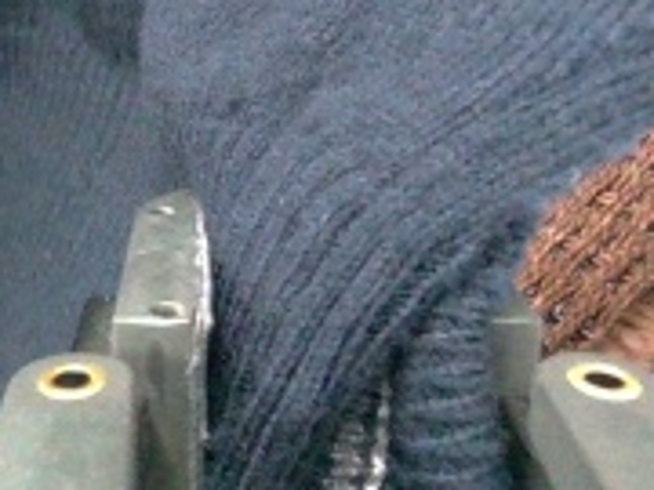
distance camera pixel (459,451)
0.077 m.

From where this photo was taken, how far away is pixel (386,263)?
0.078 m.

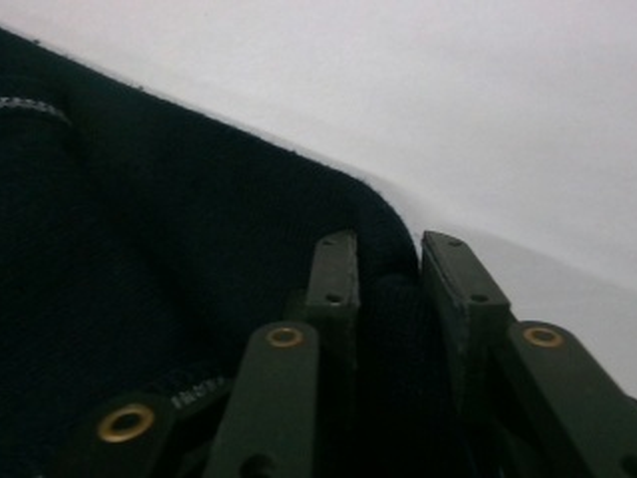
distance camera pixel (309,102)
0.150 m.

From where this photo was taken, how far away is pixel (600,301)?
0.113 m.

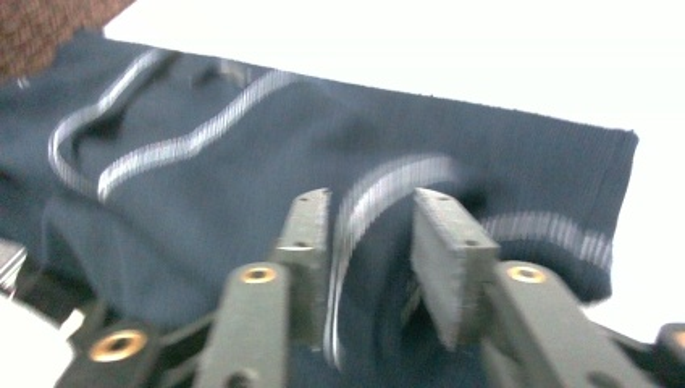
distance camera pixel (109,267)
0.202 m.

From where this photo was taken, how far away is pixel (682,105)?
0.177 m.

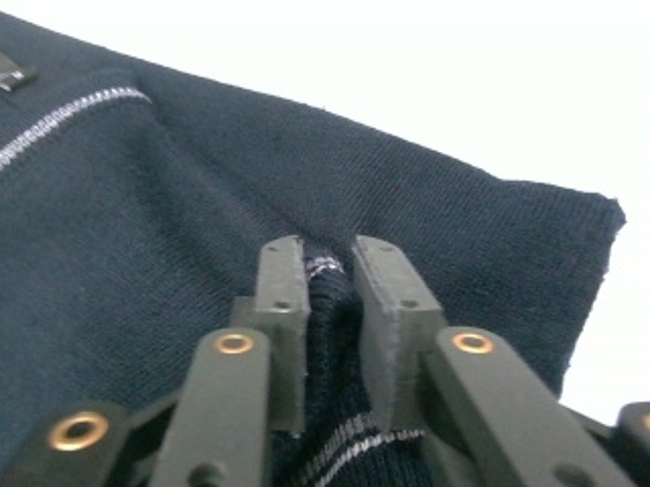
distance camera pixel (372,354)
0.086 m.

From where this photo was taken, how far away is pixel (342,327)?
0.096 m.

